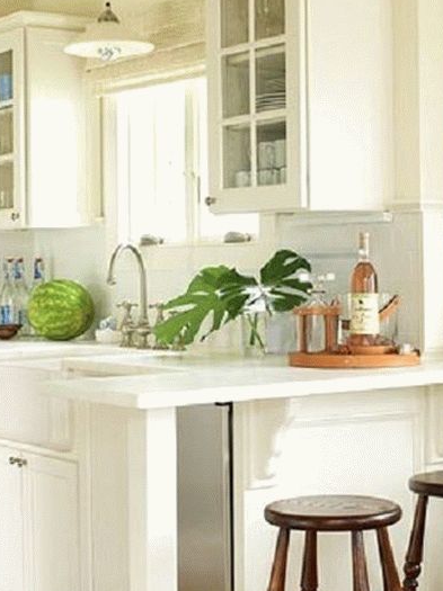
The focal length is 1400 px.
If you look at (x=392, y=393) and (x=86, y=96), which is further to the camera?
(x=86, y=96)

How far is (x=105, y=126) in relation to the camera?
220 inches

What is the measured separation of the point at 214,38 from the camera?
4.33 metres

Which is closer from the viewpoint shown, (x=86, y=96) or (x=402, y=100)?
(x=402, y=100)

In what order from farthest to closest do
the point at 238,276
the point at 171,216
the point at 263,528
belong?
the point at 171,216 → the point at 238,276 → the point at 263,528

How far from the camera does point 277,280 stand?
4344mm

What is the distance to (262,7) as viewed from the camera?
418 centimetres

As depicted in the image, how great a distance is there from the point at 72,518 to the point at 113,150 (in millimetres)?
1750

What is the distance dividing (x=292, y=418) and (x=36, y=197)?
2.26 meters

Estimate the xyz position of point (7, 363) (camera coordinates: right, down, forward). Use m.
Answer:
(-0.73, 0.23, 4.78)

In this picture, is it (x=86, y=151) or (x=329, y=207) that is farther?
(x=86, y=151)

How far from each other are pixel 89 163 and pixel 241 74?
4.94 feet

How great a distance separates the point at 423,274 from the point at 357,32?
74 cm

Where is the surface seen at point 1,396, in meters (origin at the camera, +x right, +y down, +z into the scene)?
(-0.76, 0.35, 4.82)

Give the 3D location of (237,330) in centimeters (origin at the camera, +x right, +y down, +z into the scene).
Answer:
(5, 12, 482)

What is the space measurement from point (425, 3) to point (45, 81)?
1899 mm

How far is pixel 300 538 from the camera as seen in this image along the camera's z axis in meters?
3.71

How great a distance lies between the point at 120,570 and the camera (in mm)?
4086

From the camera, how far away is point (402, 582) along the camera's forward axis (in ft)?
12.7

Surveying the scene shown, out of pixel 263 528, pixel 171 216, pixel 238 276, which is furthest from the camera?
pixel 171 216

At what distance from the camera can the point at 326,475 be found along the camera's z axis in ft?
12.4

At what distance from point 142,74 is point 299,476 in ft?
6.61

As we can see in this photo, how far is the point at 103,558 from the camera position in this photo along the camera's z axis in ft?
13.7
